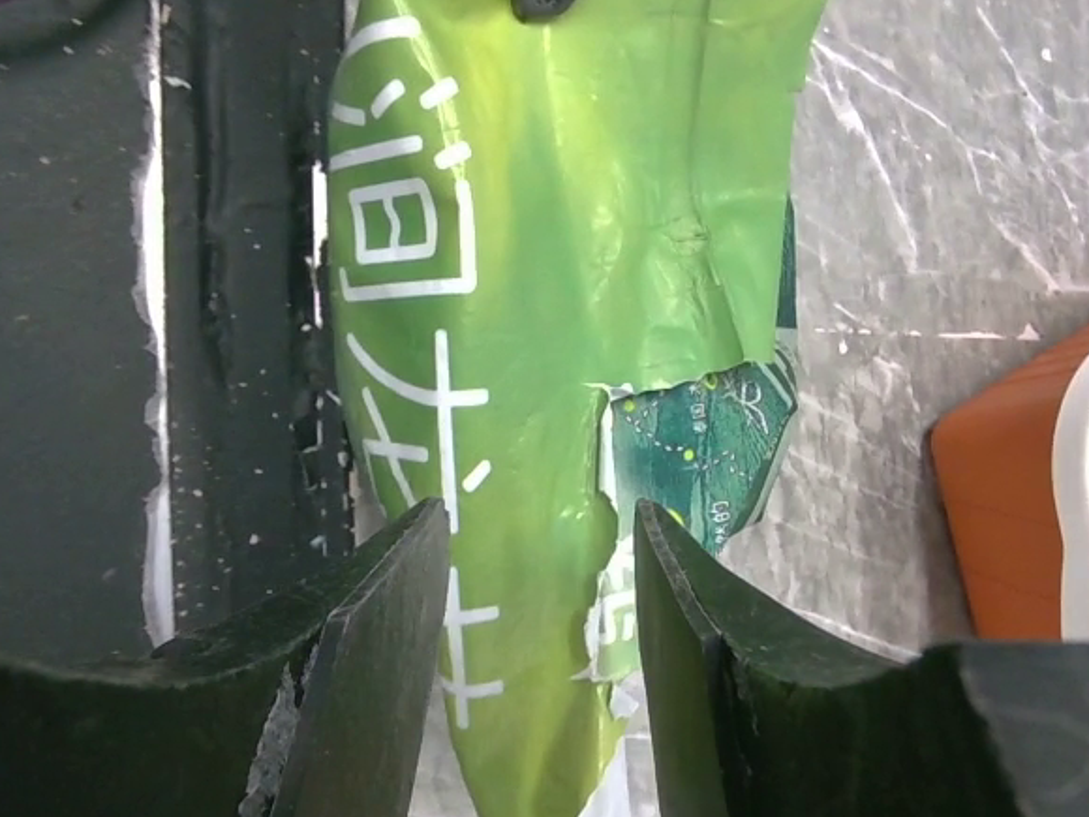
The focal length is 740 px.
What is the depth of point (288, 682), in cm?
6.7
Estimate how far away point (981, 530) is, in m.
0.393
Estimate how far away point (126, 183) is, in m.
0.243
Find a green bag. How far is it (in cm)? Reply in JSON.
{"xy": [560, 194], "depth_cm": 17.3}
